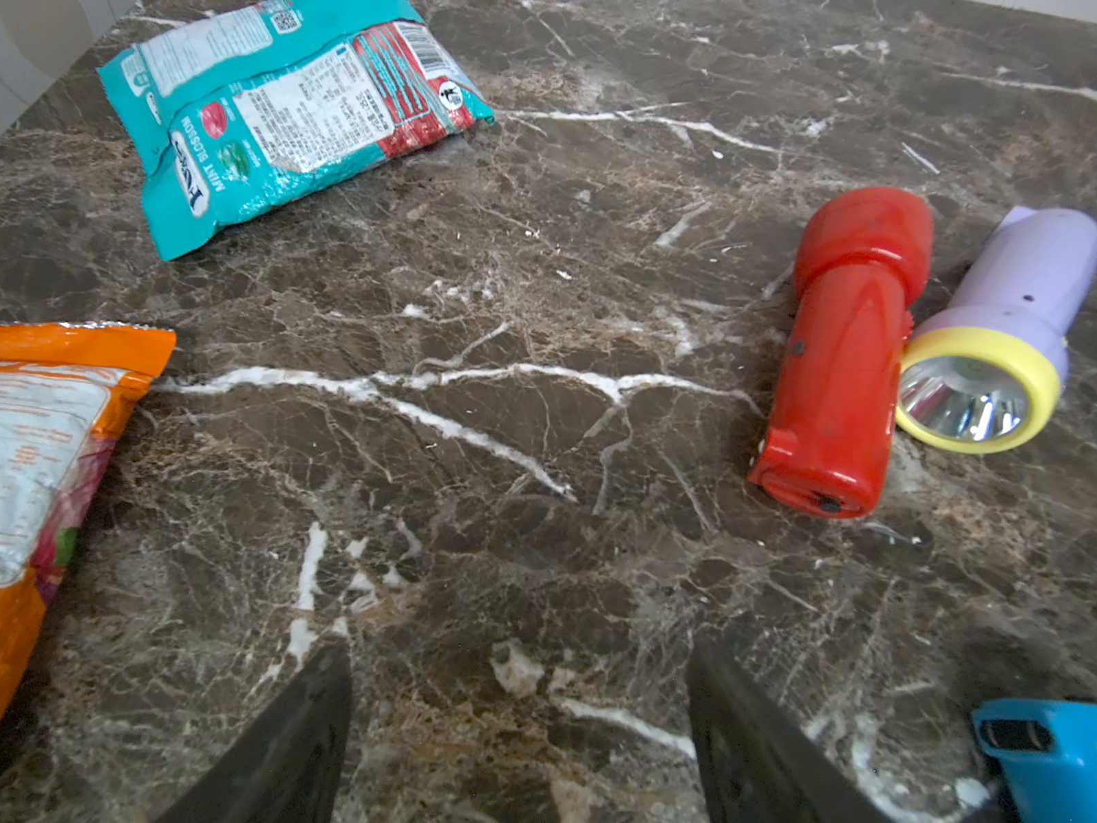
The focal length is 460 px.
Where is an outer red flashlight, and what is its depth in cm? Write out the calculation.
Location: (864, 252)
Opposite edges: (809, 512), (879, 188)
Apparent span = √((879 - 809)² + (512 - 188)²) = 331 px
Real span ≈ 12.3 cm
Depth = focal length × real span / apparent span = 460 × 12.3 / 331 = 17.1 cm
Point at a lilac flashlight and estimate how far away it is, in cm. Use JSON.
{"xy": [987, 352], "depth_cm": 15.1}
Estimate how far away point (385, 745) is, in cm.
13.4
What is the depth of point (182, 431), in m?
0.171
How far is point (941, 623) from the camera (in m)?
0.157
